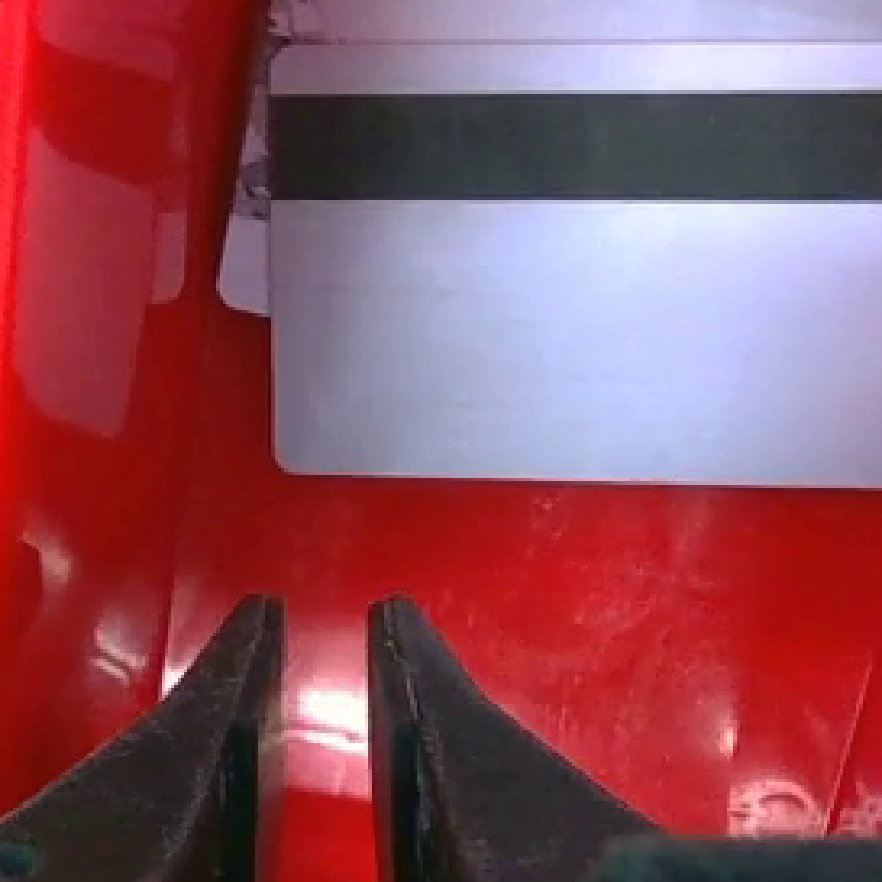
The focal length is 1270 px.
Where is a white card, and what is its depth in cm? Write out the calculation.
Location: (576, 263)
Edges: (631, 46), (631, 479)
Span in pixels = 479 - 46 = 433 px
Physical span ≈ 5.4 cm
Distance from the camera = focal length × physical span / span in pixels = 1270 × 5.4 / 433 = 15.8 cm
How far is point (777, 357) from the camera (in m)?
0.16
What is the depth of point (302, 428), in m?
0.17
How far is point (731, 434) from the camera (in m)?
0.16
